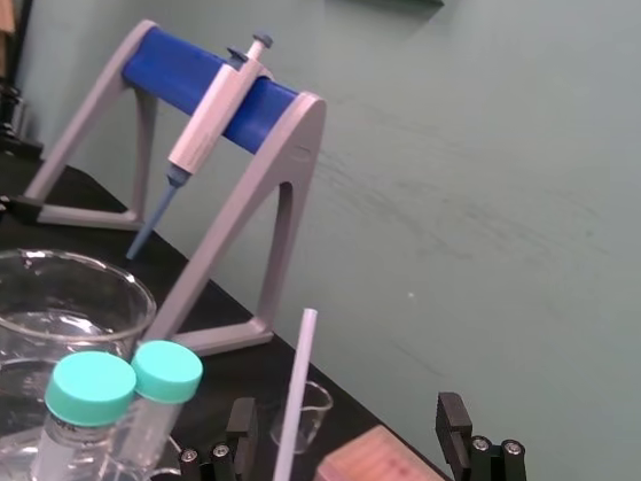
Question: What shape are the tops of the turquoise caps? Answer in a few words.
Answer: Round, like discs

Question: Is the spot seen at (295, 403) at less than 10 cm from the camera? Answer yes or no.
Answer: no

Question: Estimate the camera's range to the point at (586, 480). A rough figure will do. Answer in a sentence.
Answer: Measured from the camera, the point at (586, 480) is 58 cm away.

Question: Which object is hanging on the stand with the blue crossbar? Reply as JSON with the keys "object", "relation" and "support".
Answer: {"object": "pipette", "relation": "on", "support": "stand with blue crossbar"}

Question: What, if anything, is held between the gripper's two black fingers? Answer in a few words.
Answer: Nothing

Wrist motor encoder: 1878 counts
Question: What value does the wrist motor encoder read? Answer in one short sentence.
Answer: The wrist motor encoder reads 1878 counts.

